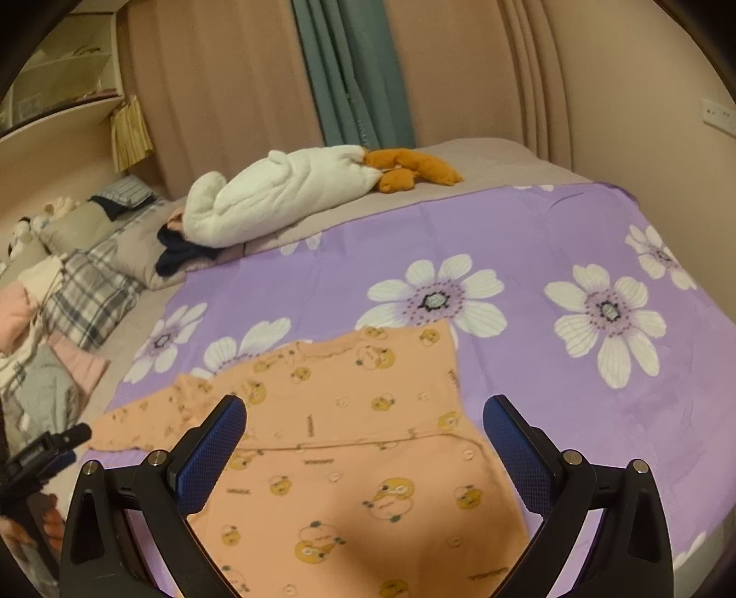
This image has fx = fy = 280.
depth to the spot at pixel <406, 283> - 48.8 centimeters
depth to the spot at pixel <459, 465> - 23.0 centimeters
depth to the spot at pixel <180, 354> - 46.9 centimeters
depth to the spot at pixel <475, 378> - 30.8 centimeters
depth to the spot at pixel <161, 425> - 33.4 centimeters
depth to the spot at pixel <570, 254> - 43.8 centimeters
